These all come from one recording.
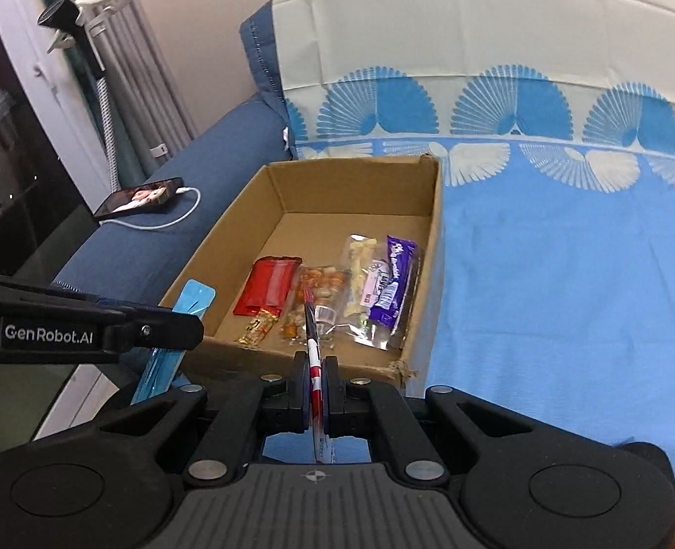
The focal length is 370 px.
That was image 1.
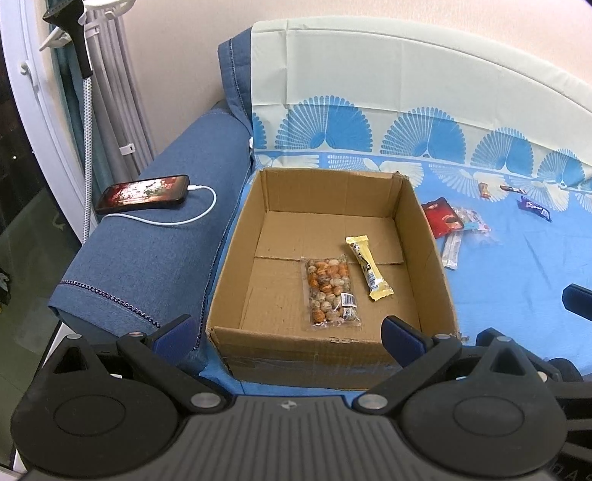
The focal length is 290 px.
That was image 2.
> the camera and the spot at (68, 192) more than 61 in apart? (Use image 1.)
No
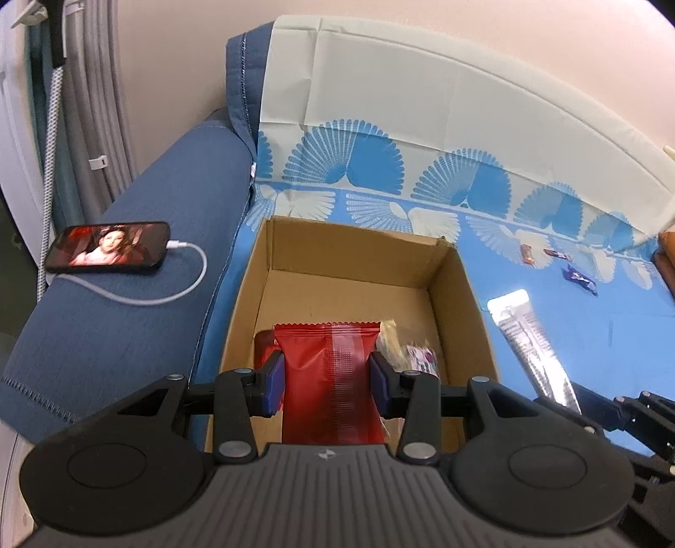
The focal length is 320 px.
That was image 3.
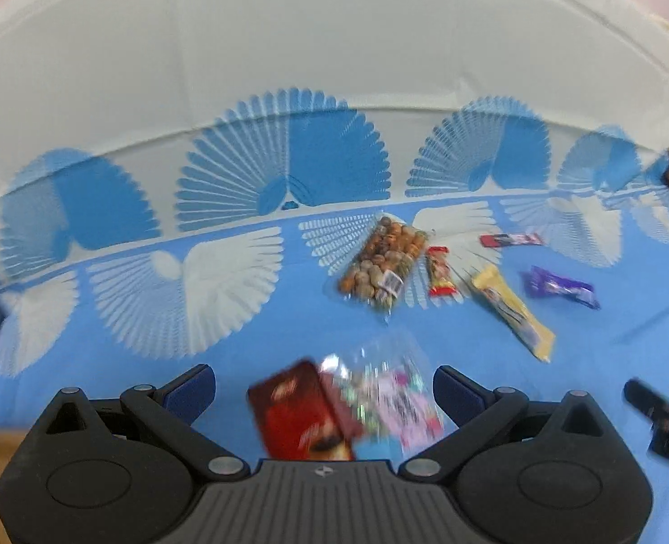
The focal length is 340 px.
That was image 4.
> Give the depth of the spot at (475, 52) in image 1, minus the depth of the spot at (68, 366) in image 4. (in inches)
12
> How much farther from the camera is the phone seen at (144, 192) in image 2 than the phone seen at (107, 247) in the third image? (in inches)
5
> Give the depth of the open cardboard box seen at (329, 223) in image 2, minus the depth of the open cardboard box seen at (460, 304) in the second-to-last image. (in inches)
6
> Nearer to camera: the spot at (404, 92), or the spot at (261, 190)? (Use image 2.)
spot at (261, 190)
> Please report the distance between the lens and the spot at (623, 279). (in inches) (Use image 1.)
16
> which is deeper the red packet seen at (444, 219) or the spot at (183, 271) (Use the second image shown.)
red packet seen at (444, 219)
